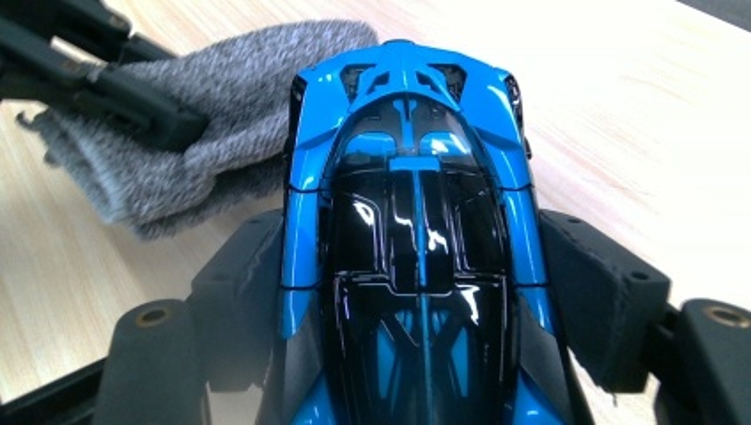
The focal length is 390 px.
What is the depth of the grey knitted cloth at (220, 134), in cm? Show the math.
Real size ≈ 6.3 cm
Endpoints: (187, 56), (247, 196)
Size in pixels = √((247 − 187)² + (196 − 56)²) = 152 px
Distance = focal length × real size ÷ size in pixels = 390 × 6.3 ÷ 152 = 16.2 cm
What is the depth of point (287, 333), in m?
0.075
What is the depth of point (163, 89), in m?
0.148
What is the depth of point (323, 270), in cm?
7.9
